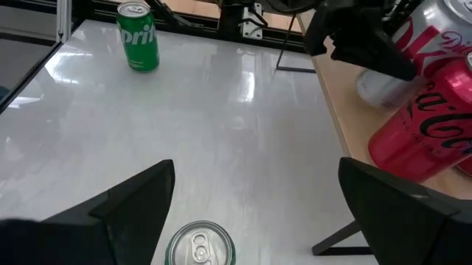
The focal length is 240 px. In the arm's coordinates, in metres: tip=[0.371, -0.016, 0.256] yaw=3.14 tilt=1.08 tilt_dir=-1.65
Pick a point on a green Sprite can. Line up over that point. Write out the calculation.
Green Sprite can: at (200, 246)
Where the gripper would land: (226, 254)
Offset right in the picture ≈ -0.024 m
Offset up in the picture ≈ 0.006 m
Picture right, in the arm's axes = (cos(yaw), sin(yaw)) = (cos(3.14), sin(3.14)) = (-1.000, 0.002)
Picture up, in the arm's axes = (-sin(yaw), cos(yaw)) = (-0.002, -1.000)
Move = offset right · picture right + offset up · picture up = -0.024 · (-1.000, 0.002) + 0.006 · (-0.002, -1.000) = (0.024, -0.006) m
Goal = tip + move = (0.371, -0.016) + (0.024, -0.006) = (0.395, -0.022) m
Distance to move = √(0.024² + (-0.006)²) = 0.025 m
Already lined up (within 0.02 m)? 0.025 ≥ 0.02, so no
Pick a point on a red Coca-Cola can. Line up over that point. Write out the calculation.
Red Coca-Cola can: at (420, 143)
Where the gripper would land: (226, 254)
Offset right in the picture ≈ 0.155 m
Offset up in the picture ≈ 0.069 m
Picture right, in the arm's axes = (cos(yaw), sin(yaw)) = (cos(3.14), sin(3.14)) = (-1.000, 0.002)
Picture up, in the arm's axes = (-sin(yaw), cos(yaw)) = (-0.002, -1.000)
Move = offset right · picture right + offset up · picture up = 0.155 · (-1.000, 0.002) + 0.069 · (-0.002, -1.000) = (-0.155, -0.069) m
Goal = tip + move = (0.371, -0.016) + (-0.155, -0.069) = (0.216, -0.085) m
Distance to move = √((-0.155)² + (-0.069)²) = 0.170 m
Already lined up (within 0.02 m)? 0.170 ≥ 0.02, so no
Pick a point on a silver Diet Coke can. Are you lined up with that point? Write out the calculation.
Silver Diet Coke can: at (433, 37)
Where the gripper would land: (226, 254)
Offset right in the picture ≈ 0.164 m
Offset up in the picture ≈ 0.143 m
Picture right, in the arm's axes = (cos(yaw), sin(yaw)) = (cos(3.14), sin(3.14)) = (-1.000, 0.002)
Picture up, in the arm's axes = (-sin(yaw), cos(yaw)) = (-0.002, -1.000)
Move = offset right · picture right + offset up · picture up = 0.164 · (-1.000, 0.002) + 0.143 · (-0.002, -1.000) = (-0.164, -0.143) m
Goal = tip + move = (0.371, -0.016) + (-0.164, -0.143) = (0.207, -0.159) m
Distance to move = √((-0.164)² + (-0.143)²) = 0.218 m
Lined up (within 0.02 m)? 0.218 ≥ 0.02, so no
